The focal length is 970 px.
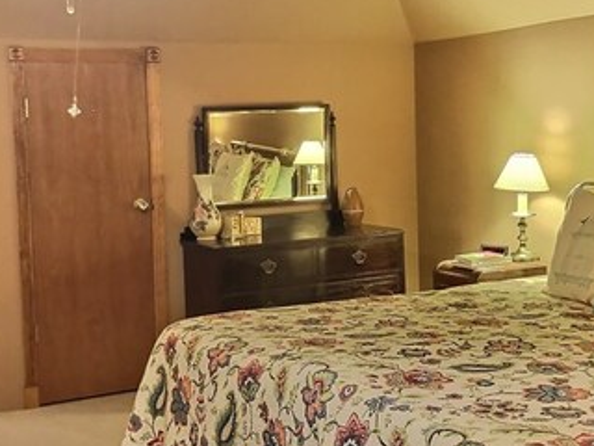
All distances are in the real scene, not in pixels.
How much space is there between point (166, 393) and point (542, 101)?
102 inches

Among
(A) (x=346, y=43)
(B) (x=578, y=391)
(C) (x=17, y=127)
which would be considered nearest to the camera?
(B) (x=578, y=391)

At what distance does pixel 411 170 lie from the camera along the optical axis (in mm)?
6015

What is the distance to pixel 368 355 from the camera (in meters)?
2.99

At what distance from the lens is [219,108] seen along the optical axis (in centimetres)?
535

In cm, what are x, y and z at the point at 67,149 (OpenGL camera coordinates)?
(-118, 38, -496)

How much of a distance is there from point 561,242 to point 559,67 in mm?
1236

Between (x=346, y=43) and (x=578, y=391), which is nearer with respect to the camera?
(x=578, y=391)

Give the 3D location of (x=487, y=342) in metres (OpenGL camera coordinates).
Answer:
(0.62, -0.39, -3.18)

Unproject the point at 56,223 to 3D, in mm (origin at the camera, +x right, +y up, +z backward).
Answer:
(-1236, -4, -4974)

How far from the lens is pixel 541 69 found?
16.4 ft

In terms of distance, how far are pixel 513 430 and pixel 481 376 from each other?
475mm

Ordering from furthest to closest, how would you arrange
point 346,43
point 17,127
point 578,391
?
point 346,43, point 17,127, point 578,391

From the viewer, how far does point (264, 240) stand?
520 centimetres

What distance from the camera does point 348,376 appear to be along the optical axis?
9.06 feet

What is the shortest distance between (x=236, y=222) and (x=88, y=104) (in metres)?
0.98

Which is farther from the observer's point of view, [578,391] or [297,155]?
[297,155]

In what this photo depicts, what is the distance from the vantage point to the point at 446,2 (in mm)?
5315

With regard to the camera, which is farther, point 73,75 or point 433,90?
point 433,90

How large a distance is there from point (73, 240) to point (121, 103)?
0.76m

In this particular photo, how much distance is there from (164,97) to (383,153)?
56.8 inches

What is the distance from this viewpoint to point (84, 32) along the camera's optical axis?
16.1 feet

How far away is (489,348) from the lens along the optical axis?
3103mm
